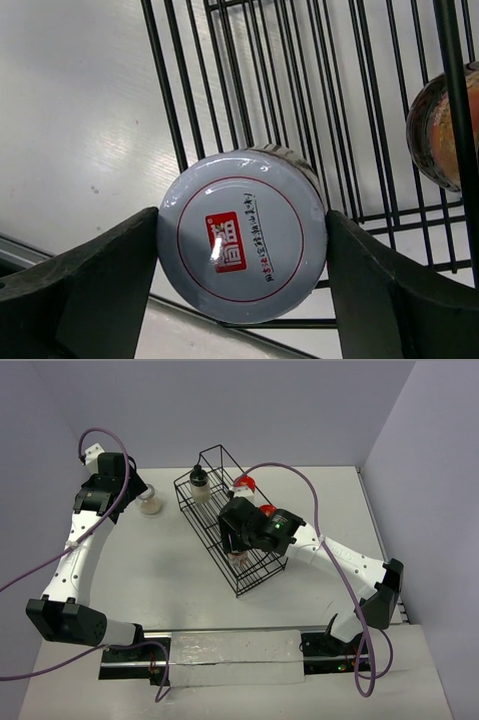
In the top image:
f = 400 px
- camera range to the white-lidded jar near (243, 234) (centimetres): 13.8
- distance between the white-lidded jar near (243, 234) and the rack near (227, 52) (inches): 9.8
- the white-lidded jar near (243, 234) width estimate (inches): 2.4
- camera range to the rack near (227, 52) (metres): 0.350
